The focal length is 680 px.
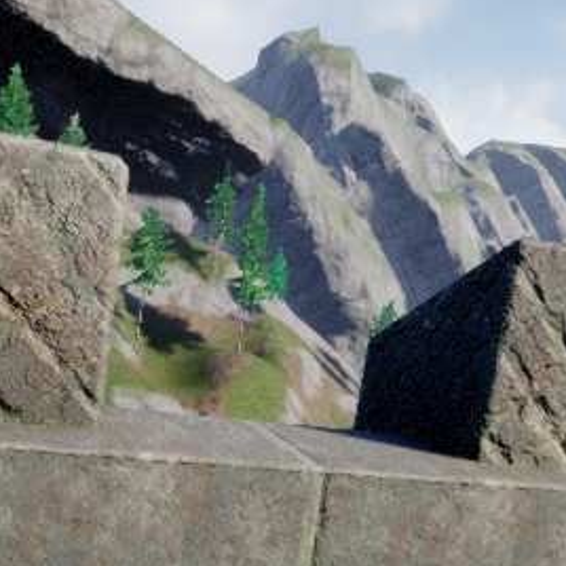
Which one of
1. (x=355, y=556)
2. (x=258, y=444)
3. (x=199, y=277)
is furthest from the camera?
(x=199, y=277)

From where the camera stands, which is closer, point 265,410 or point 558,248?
point 558,248

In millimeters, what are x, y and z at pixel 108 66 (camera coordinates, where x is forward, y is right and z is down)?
(74544, -18232, -21287)

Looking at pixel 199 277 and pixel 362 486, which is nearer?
pixel 362 486

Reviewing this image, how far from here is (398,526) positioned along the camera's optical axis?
244 centimetres

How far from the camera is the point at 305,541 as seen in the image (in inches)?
91.1

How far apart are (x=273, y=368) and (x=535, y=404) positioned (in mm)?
66833

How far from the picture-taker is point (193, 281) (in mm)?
80236

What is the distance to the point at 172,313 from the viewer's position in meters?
74.3

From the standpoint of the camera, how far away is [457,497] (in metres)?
2.52

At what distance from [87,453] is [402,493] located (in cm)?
116

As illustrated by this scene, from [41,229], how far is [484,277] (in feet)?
6.31

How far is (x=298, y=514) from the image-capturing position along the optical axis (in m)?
2.31

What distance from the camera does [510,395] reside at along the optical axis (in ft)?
9.89

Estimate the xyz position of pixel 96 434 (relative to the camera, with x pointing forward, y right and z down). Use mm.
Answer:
(2354, -681, 555)

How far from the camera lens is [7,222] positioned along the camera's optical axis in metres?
2.35

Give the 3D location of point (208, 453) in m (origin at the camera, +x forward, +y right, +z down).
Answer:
(2.32, -0.27, 0.61)

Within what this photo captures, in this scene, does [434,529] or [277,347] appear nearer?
[434,529]

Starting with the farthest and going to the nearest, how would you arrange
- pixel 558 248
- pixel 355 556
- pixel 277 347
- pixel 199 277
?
pixel 199 277 → pixel 277 347 → pixel 558 248 → pixel 355 556

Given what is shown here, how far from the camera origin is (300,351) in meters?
78.3

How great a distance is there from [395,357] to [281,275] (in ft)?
254

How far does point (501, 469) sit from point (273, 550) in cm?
115

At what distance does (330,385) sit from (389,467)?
74.1 m
